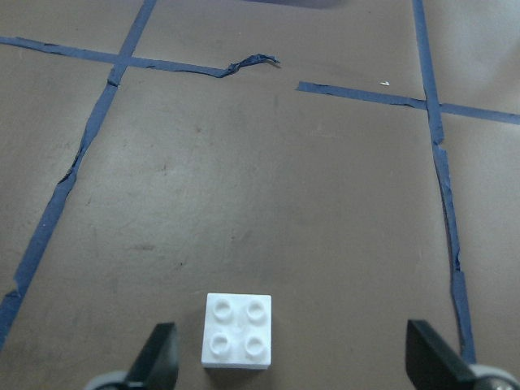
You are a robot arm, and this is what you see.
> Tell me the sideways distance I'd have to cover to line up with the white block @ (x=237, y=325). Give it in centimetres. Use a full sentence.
The side-to-side move that centers the gripper on the white block @ (x=237, y=325) is 2.4 cm to the left.
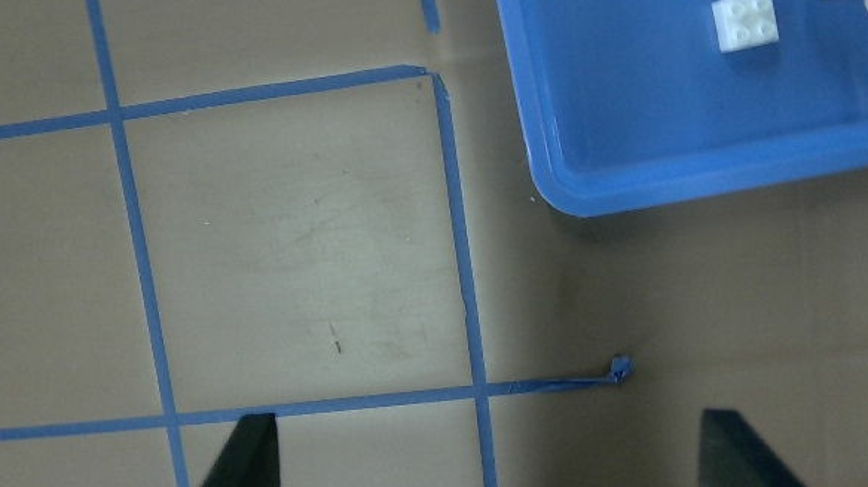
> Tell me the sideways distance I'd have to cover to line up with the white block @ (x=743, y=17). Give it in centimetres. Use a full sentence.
The side-to-side move that centers the gripper on the white block @ (x=743, y=17) is 18.7 cm to the right.
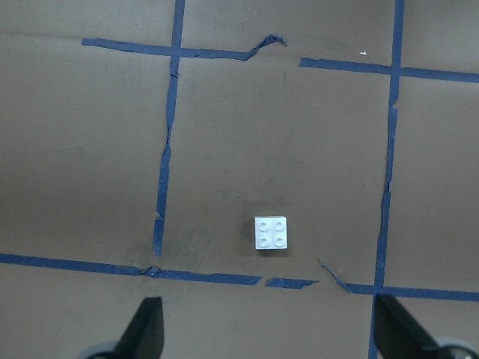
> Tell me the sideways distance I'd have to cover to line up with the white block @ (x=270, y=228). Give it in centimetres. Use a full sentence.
The side-to-side move that centers the gripper on the white block @ (x=270, y=228) is 1.7 cm to the right.
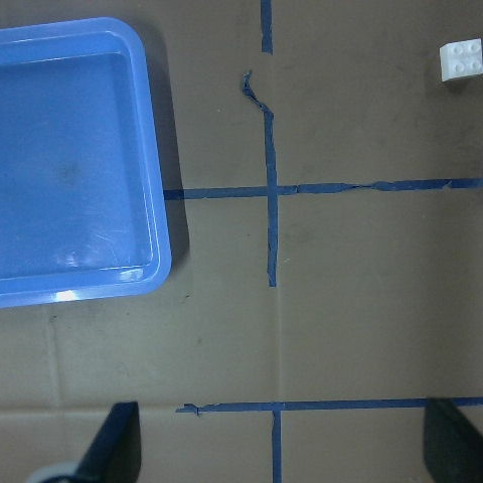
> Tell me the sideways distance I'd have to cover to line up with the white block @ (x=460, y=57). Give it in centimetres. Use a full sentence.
The side-to-side move that centers the gripper on the white block @ (x=460, y=57) is 18.7 cm to the right.
